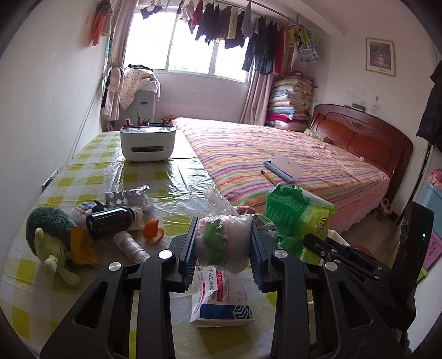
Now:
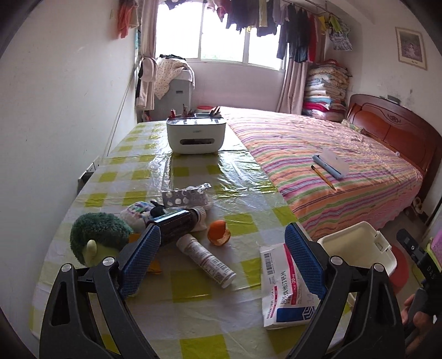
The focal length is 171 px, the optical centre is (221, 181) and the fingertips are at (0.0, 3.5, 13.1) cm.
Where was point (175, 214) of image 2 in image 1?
[111, 211]
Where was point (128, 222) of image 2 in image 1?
[74, 218]
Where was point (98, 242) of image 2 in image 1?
[45, 231]
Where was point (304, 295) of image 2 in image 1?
[233, 292]
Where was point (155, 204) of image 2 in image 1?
[97, 203]
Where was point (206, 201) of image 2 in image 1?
[145, 202]
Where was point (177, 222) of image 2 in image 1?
[112, 218]
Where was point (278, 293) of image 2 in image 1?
[206, 289]
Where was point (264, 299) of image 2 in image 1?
[193, 296]
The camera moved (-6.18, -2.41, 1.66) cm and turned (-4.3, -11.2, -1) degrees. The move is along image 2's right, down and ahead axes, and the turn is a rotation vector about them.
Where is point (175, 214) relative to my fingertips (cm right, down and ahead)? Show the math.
In image 1: (111, 211)
Lens distortion: too large to triangulate
Depth ≈ 24.8 cm
Right of the camera ≈ -7.0 cm
Down from the camera ≈ 5.1 cm
Offset = (right, down, depth) - fingertips = (-7.0, 5.1, 24.8) - (0.0, 3.5, 13.1) = (-7.0, 1.6, 11.7) cm
Would closing now pinch that exact spot? no
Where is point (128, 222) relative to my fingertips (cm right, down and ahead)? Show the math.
In image 1: (74, 218)
Lens distortion: too large to triangulate
Depth ≈ 24.9 cm
Right of the camera ≈ -15.6 cm
Down from the camera ≈ 6.9 cm
Offset = (right, down, depth) - fingertips = (-15.6, 6.9, 24.9) - (0.0, 3.5, 13.1) = (-15.6, 3.4, 11.8) cm
Would closing now pinch that exact spot? no
